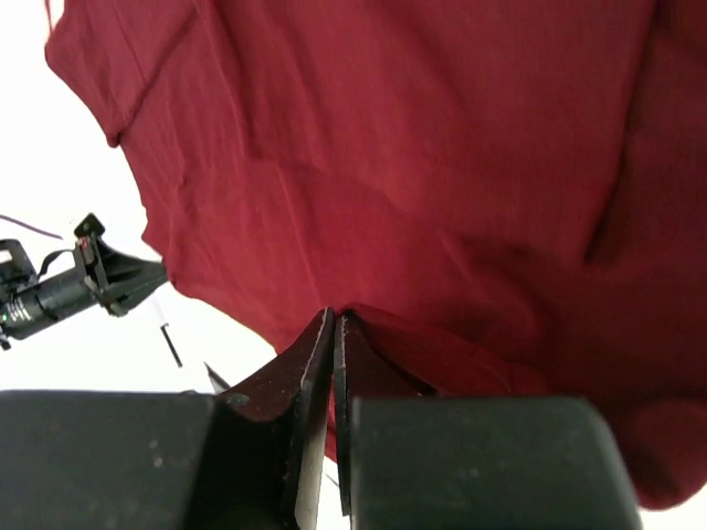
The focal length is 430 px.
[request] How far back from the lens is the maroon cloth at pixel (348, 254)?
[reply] 22.8 centimetres
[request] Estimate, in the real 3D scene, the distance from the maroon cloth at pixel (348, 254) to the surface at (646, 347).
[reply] 13.9 centimetres
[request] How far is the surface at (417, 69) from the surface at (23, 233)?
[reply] 76.0 centimetres
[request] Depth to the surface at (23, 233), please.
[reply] 67.6 centimetres
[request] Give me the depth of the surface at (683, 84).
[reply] 9.4 centimetres
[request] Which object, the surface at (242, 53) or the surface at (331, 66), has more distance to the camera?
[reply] the surface at (242, 53)
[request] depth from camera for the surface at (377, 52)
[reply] 15.4 centimetres
